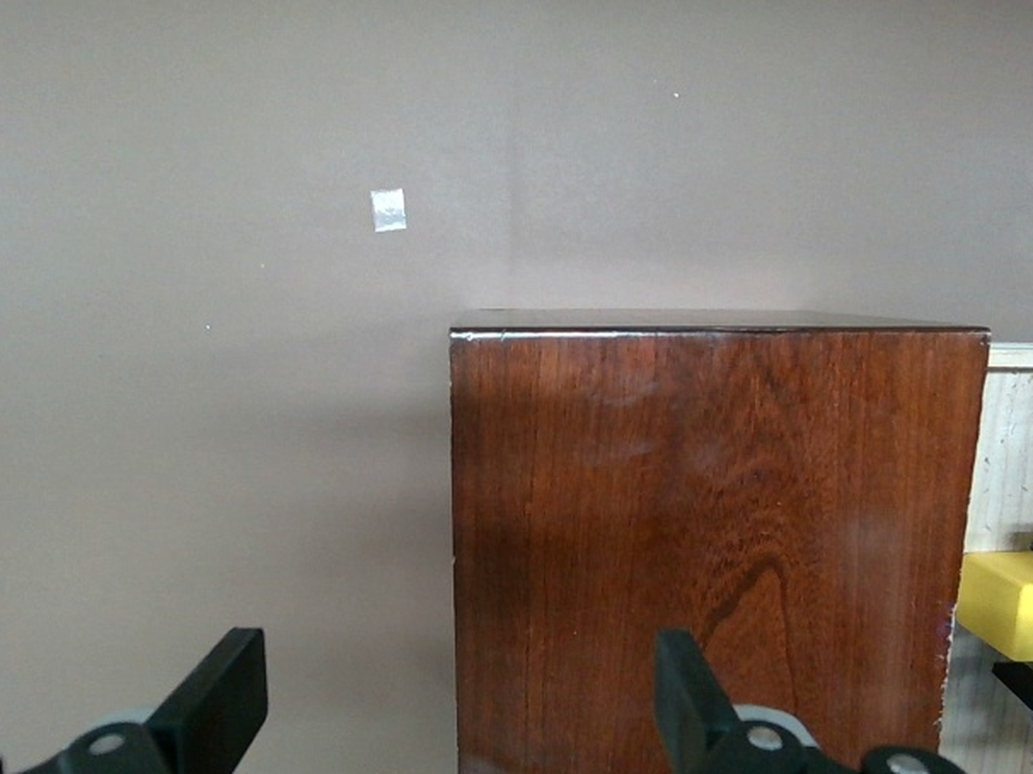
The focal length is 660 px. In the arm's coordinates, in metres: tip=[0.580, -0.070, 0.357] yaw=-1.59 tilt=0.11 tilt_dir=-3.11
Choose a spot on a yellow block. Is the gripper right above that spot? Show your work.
Yellow block: pixel (999, 607)
Where the gripper would land: (479, 468)
Gap right in the image ≈ 0.312 m
Gap up in the image ≈ -0.113 m
Image right, in the arm's axes = (cos(yaw), sin(yaw)) = (cos(-1.59), sin(-1.59)) = (-0.019, -1.000)
Image up, in the arm's axes = (-sin(yaw), cos(yaw)) = (1.000, -0.019)
Move = gap right * image right + gap up * image up = 0.312 * (-0.019, -1.000) + (-0.113) * (1.000, -0.019) = (-0.119, -0.310) m
New position = tip + move = (0.580, -0.070) + (-0.119, -0.310) = (0.461, -0.380) m
Length of the move = sqrt((-0.119)^2 + (-0.310)^2) = 0.332 m
Lined up (within 0.02 m)? 0.332 >= 0.02, so no
